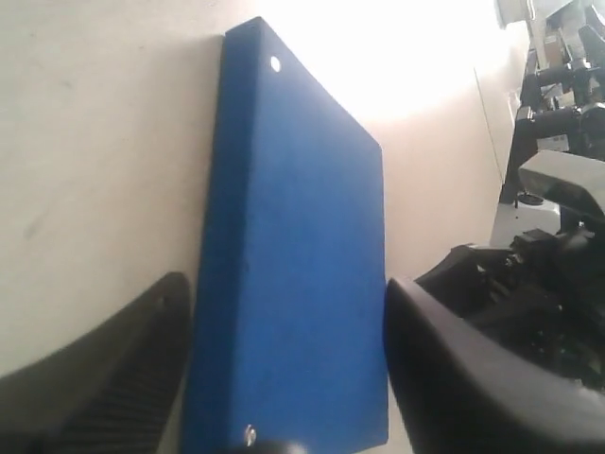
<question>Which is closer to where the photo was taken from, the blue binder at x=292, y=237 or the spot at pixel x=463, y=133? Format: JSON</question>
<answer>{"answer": "blue binder at x=292, y=237"}</answer>
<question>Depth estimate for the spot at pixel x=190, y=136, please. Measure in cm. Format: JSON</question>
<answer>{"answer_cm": 19.0}</answer>
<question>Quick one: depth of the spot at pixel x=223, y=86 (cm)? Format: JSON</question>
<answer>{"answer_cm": 20.6}</answer>
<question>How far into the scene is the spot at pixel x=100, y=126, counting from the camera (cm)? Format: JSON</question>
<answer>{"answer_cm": 15.7}</answer>
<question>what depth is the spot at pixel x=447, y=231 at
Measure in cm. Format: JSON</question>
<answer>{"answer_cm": 47.9}</answer>
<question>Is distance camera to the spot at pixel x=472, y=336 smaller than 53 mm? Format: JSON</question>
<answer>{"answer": false}</answer>
